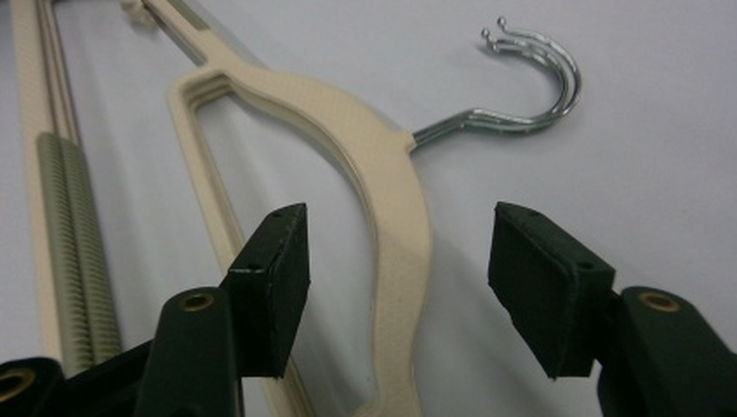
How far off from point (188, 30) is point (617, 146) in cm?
20.4

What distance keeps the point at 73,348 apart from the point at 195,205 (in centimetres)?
6.4

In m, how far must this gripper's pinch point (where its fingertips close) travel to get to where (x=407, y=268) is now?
0.02

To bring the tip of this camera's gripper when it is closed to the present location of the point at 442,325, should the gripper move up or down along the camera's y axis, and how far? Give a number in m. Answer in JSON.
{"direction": "down", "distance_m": 0.031}

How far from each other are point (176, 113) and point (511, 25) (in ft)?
0.52

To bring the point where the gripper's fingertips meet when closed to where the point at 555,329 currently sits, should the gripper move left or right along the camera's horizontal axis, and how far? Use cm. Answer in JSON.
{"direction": "right", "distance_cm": 2.7}

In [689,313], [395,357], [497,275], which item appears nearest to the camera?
[689,313]

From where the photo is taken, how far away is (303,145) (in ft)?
0.52

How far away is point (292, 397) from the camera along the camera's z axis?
0.11m

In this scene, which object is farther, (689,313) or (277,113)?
(277,113)

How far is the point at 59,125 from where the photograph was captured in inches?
6.65

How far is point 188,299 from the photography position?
6.5 cm

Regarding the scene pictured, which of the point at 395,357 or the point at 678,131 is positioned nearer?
the point at 395,357

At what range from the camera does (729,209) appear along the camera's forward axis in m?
0.13

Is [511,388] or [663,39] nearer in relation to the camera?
[511,388]

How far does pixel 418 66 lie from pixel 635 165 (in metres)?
0.10

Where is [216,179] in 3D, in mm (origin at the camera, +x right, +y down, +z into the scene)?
(-61, -11, 151)

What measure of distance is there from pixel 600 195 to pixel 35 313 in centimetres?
20.8

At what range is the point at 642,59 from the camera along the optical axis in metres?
0.16

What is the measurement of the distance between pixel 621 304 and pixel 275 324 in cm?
6.1

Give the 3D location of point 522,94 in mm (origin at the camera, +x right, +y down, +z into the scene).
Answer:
(65, -48, 158)

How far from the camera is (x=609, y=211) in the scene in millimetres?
132

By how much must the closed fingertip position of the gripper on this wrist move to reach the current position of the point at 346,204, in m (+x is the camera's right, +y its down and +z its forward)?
(-0.017, -0.008, 0.031)

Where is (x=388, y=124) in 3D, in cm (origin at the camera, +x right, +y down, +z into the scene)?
(0.9, -3.5, 15.8)

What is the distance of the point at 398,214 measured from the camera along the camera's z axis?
0.14 m

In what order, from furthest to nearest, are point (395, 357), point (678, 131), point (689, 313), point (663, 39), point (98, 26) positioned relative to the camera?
point (98, 26) > point (663, 39) > point (678, 131) > point (395, 357) > point (689, 313)

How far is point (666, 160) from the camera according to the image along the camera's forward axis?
0.14 metres
